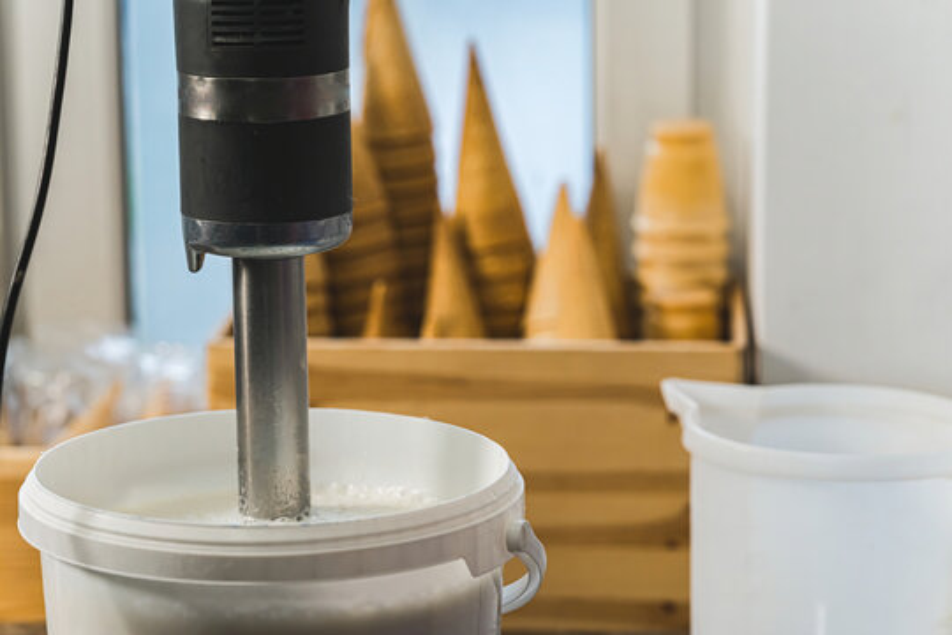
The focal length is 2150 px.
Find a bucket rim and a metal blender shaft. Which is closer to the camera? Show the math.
Bucket rim: pixel (275, 540), depth ≈ 98.7 cm
Metal blender shaft: pixel (272, 388), depth ≈ 108.8 cm
Depths: 98.7 < 108.8
Closer to the camera: bucket rim
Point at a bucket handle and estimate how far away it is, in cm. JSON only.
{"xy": [531, 561], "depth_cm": 107.8}
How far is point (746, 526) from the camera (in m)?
1.462
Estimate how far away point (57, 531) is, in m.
1.030
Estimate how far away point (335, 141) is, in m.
1.053
